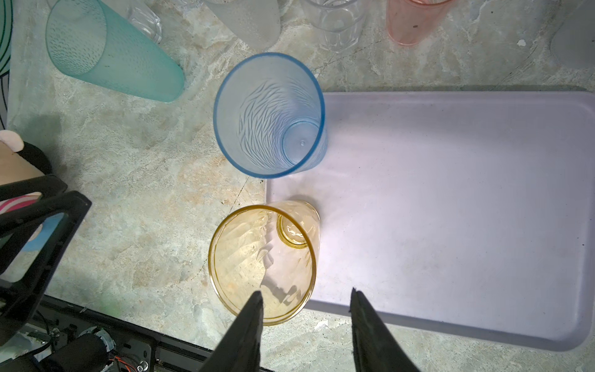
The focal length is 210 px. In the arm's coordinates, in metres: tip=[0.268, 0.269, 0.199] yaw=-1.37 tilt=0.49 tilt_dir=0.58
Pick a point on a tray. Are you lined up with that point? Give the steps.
Tray: pixel (449, 189)
Spot straight below the gripper: (317, 259)
Error right in the image ~ 0.144 m
Error up in the image ~ 0.041 m
Image right, in the arm's axes = (cos(yaw), sin(yaw)) = (cos(-1.37), sin(-1.37)) = (0.199, -0.980)
Image up, in the arm's axes = (-sin(yaw), cos(yaw)) = (0.980, 0.199)
Move = error right * image right + error up * image up = 0.144 * (0.199, -0.980) + 0.041 * (0.980, 0.199) = (0.069, -0.133) m
New position = tip + move = (0.268, 0.269) + (0.069, -0.133) = (0.337, 0.136) m
Distance to move = sqrt(0.069**2 + (-0.133)**2) = 0.150 m
Lined up (within 0.02 m)? 0.150 >= 0.02, so no
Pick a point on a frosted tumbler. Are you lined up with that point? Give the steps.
Frosted tumbler: pixel (100, 50)
Spot straight below the gripper: (317, 259)
Error right in the image ~ -0.217 m
Error up in the image ~ 0.170 m
Image right, in the arm's axes = (cos(yaw), sin(yaw)) = (cos(-1.37), sin(-1.37)) = (0.199, -0.980)
Image up, in the arm's axes = (-sin(yaw), cos(yaw)) = (0.980, 0.199)
Move = error right * image right + error up * image up = -0.217 * (0.199, -0.980) + 0.170 * (0.980, 0.199) = (0.123, 0.246) m
New position = tip + move = (0.268, 0.269) + (0.123, 0.246) = (0.391, 0.515) m
Distance to move = sqrt(0.123**2 + 0.246**2) = 0.275 m
Lined up (within 0.02 m)? 0.275 >= 0.02, so no
